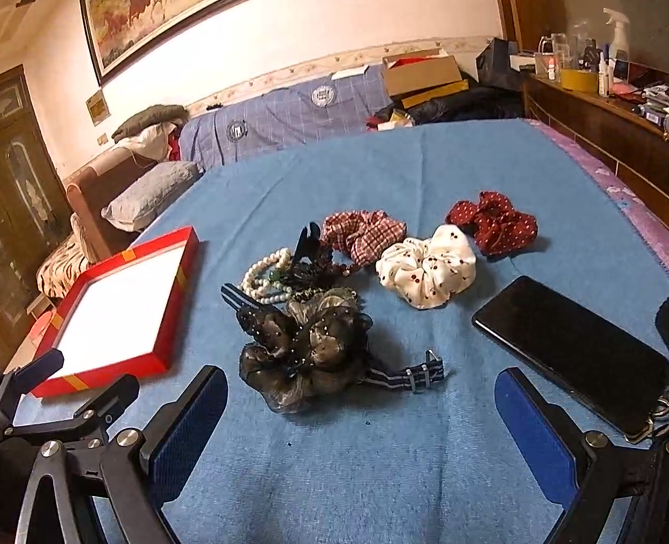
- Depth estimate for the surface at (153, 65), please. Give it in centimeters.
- 185.1 cm
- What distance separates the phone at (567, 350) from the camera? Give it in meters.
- 0.204 m
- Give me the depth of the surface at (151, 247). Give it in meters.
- 0.483 m
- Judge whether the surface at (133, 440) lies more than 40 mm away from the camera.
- yes
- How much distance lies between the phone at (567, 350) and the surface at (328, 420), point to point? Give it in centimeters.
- 19.7 cm
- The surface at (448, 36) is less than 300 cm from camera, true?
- yes
